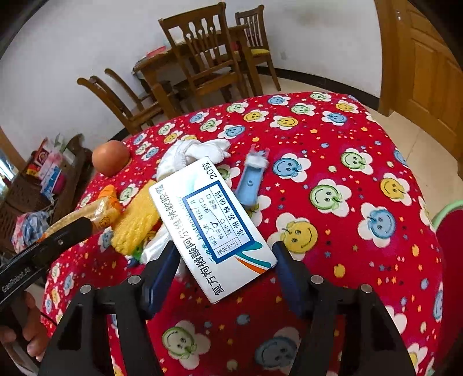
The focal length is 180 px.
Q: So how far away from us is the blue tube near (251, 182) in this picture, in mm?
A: approx. 160 millimetres
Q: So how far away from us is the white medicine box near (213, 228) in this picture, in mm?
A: approx. 108 millimetres
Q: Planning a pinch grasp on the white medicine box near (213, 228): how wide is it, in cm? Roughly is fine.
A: approx. 5 centimetres
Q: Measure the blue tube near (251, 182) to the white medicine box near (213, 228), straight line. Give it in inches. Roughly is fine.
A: approx. 3 inches
